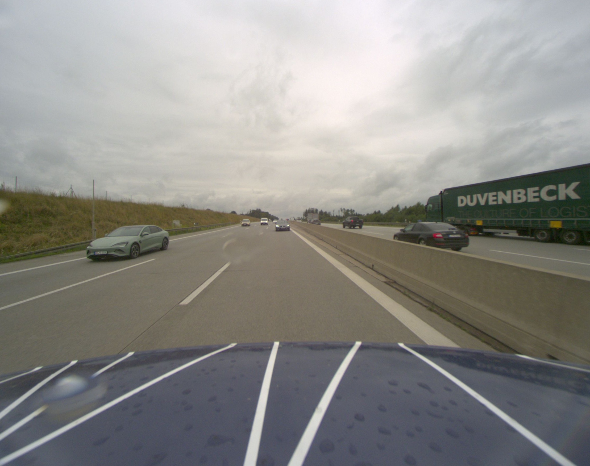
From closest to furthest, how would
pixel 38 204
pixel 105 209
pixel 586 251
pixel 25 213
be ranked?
pixel 586 251 → pixel 25 213 → pixel 38 204 → pixel 105 209

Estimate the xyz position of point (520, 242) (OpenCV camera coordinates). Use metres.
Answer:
(7.74, 0.30, 9.08)

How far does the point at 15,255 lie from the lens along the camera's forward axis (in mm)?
10840

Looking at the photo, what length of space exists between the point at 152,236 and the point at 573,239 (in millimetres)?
21700

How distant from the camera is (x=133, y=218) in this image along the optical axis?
27.9 metres

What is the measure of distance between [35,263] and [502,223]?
26.9 metres

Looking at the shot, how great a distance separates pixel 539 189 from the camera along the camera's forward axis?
14882 mm

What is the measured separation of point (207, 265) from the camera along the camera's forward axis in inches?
354

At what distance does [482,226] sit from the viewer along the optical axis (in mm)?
19921

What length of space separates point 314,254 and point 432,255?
5.72 metres

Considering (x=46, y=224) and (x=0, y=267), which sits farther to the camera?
(x=46, y=224)

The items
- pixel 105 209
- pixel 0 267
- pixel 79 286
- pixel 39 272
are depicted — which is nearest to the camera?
pixel 79 286

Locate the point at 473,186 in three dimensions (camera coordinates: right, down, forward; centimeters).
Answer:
(1346, -361, 1951)

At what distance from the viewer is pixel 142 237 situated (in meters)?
10.9

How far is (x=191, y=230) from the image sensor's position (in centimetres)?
3499

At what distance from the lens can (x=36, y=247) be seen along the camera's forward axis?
14.5m

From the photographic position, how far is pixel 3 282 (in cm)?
703

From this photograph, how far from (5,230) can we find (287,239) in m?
18.3

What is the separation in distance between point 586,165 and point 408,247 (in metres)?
8.81

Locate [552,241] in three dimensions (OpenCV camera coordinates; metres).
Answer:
(15.33, 0.48, 15.90)

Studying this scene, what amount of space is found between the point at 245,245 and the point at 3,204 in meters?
17.4

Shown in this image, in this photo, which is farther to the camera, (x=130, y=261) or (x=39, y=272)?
(x=130, y=261)
